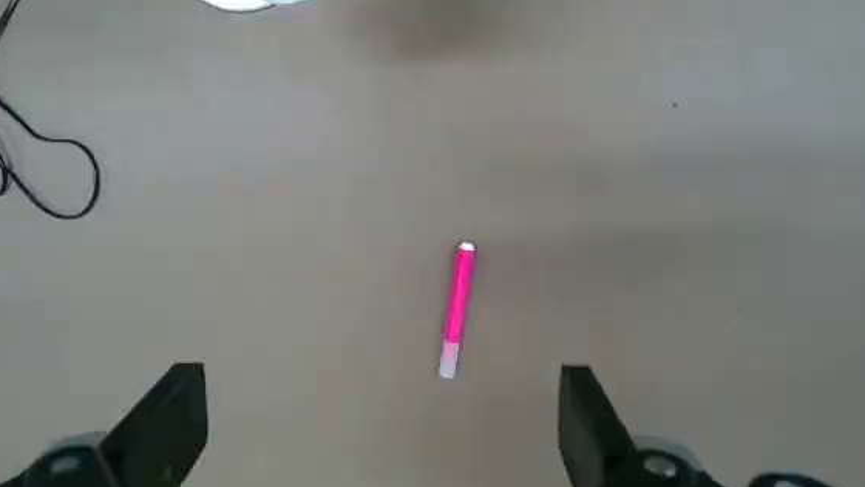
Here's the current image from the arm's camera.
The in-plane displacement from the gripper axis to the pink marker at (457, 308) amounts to 3.9 cm right and 12.5 cm down.
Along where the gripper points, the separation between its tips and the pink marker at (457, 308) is 40.8 cm.
